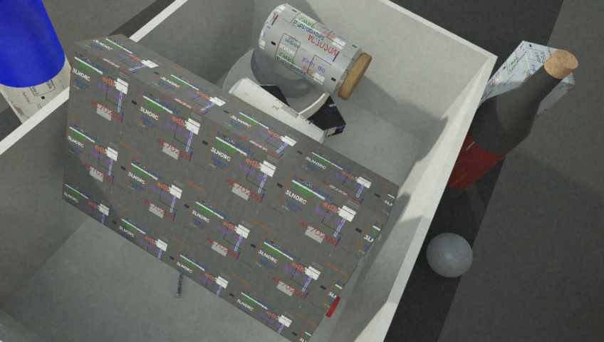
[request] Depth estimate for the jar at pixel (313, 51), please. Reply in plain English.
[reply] Roughly 535 mm.
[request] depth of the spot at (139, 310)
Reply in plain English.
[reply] Somewhere near 538 mm.
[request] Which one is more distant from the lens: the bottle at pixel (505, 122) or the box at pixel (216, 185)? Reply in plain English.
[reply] The bottle is further away.
